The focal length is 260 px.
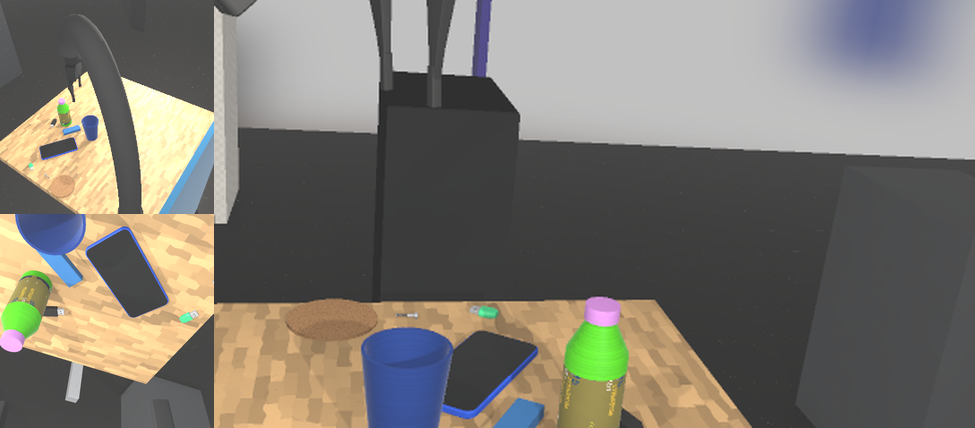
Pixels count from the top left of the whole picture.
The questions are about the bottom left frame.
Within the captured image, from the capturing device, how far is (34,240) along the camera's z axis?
0.928ft

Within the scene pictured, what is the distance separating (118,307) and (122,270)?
3.24 inches

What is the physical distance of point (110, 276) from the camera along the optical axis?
1.356 ft

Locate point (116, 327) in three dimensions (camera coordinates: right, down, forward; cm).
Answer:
(1.9, 1.3, 49.9)

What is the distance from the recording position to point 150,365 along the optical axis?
574mm

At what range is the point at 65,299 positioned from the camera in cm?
45.7

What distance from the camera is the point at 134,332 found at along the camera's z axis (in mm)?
507

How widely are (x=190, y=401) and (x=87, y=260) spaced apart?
1933mm

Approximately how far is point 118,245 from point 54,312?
0.17 m

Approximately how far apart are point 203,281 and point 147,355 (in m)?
0.20

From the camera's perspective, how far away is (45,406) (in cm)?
248.3

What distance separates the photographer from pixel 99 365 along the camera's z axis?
579 millimetres

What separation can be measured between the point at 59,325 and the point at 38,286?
126 millimetres

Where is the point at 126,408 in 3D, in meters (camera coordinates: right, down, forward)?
(0.162, 0.716, 2.097)

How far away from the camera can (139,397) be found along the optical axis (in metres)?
1.95

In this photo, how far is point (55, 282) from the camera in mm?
433

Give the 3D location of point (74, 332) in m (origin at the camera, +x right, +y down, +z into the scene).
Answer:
(-0.065, 0.024, 0.512)
